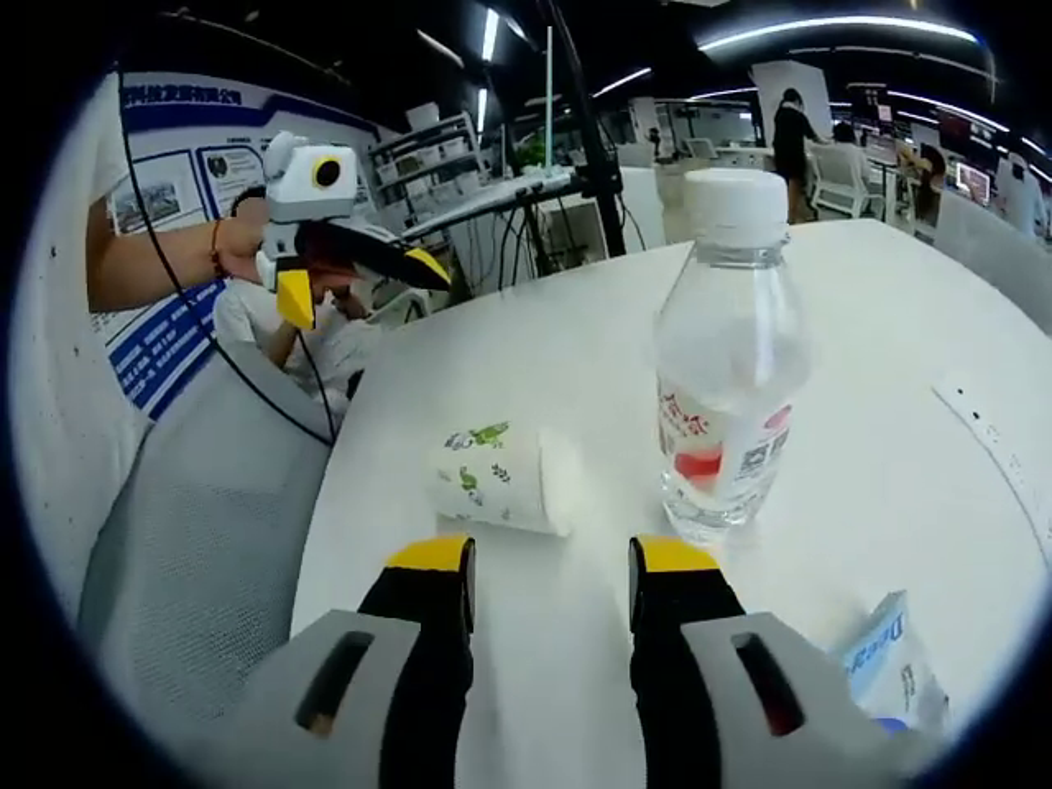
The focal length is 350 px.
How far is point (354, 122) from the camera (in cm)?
292.5
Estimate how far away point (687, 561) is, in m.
0.092
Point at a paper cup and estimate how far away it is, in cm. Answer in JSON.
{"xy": [484, 477], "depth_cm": 17.2}
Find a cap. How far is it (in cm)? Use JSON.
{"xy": [740, 206], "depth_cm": 6.9}
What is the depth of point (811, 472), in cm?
16.9
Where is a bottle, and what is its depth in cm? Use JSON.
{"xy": [732, 346], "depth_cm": 8.8}
